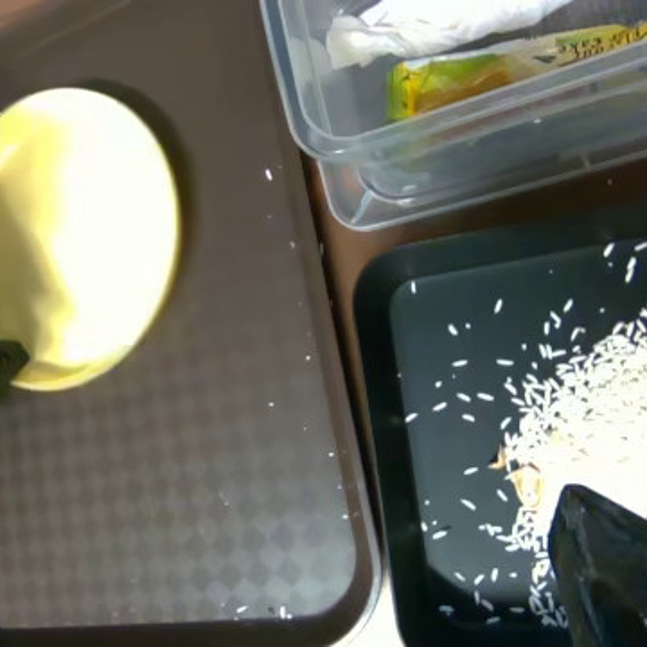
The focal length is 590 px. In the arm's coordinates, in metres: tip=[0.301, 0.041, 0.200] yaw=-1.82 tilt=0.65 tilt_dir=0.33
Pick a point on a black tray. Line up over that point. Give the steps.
Black tray: pixel (534, 266)
Going straight down, the gripper lands at: (420, 433)
Offset right in the picture ≈ 0.054 m
Offset up in the picture ≈ 0.078 m
Picture right, in the arm's axes = (cos(yaw), sin(yaw)) = (cos(-1.82), sin(-1.82)) = (-0.247, -0.969)
Picture up, in the arm's axes = (-sin(yaw), cos(yaw)) = (0.969, -0.247)
Move = offset right × picture right + offset up × picture up = 0.054 × (-0.247, -0.969) + 0.078 × (0.969, -0.247) = (0.062, -0.072) m
Goal = tip + move = (0.301, 0.041) + (0.062, -0.072) = (0.363, -0.031) m
Distance to move = √(0.062² + (-0.072)²) = 0.095 m
Lined up before the move (within 0.02 m)? 0.095 ≥ 0.02, so no
